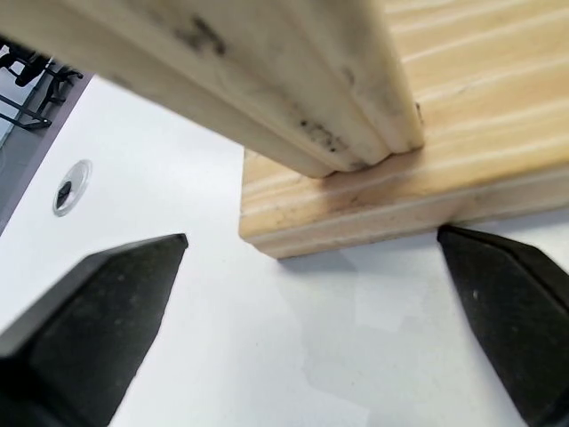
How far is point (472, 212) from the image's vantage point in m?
0.089

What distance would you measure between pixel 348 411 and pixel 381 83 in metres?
0.104

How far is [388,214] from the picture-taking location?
9.2 cm

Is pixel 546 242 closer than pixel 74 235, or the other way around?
pixel 546 242

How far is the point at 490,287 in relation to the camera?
0.070 m

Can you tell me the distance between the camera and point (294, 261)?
127mm

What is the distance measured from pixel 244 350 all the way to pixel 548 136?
0.130 meters

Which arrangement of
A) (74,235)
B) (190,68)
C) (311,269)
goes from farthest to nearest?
(74,235) → (311,269) → (190,68)

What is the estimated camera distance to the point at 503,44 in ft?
0.273

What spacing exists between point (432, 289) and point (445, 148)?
4.9cm

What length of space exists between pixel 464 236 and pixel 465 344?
3.8 centimetres

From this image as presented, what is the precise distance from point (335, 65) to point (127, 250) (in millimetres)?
65

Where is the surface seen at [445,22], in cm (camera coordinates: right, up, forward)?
(5.3, 7.2, 9.4)

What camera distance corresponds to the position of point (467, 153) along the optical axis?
0.258 feet

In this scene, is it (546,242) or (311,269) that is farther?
(311,269)

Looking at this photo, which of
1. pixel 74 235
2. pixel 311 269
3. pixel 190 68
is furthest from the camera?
pixel 74 235

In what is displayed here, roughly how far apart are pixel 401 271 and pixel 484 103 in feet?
0.200

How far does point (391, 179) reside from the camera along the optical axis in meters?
0.088

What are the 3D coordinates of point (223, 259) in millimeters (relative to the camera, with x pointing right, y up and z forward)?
(-38, -17, 146)

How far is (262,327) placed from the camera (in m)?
0.122

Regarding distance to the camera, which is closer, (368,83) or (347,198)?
(368,83)

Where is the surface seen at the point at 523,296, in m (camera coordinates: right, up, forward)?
(0.052, -0.016, 0.061)

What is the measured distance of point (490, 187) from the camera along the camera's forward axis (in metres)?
0.076
